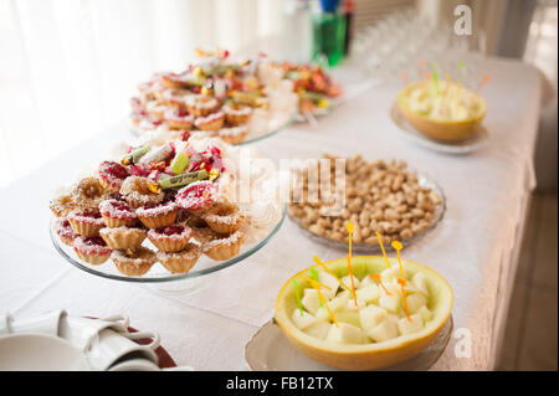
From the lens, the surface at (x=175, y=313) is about 0.968 metres away.
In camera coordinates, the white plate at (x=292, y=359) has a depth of 0.858 metres.
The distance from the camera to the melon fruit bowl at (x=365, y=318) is 0.843 metres.
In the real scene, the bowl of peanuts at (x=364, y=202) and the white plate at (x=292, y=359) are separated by 0.369 metres, point to point.
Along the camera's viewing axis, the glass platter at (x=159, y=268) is 0.916 metres out.
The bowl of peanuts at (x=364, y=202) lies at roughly 1.163 metres from the camera.
